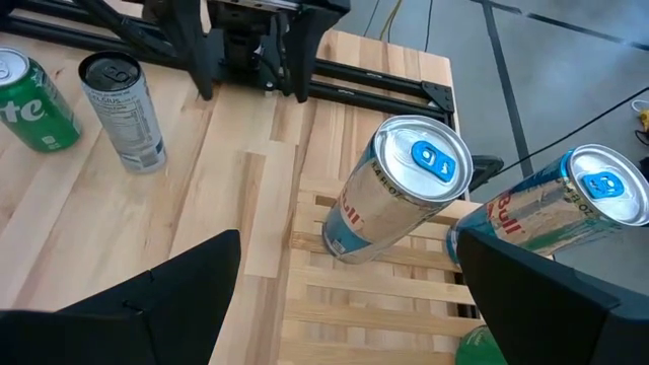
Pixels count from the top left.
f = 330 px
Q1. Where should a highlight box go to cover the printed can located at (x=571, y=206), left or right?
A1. right

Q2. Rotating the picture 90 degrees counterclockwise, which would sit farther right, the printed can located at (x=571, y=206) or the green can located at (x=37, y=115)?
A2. the printed can

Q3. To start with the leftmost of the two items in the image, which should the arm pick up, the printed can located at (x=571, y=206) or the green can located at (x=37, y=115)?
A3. the green can

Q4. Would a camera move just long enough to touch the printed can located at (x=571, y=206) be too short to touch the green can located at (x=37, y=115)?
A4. yes

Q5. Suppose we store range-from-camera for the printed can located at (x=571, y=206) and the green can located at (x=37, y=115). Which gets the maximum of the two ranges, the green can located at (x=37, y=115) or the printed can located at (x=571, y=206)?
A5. the green can

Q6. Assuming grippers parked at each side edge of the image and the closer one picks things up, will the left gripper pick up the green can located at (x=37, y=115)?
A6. yes

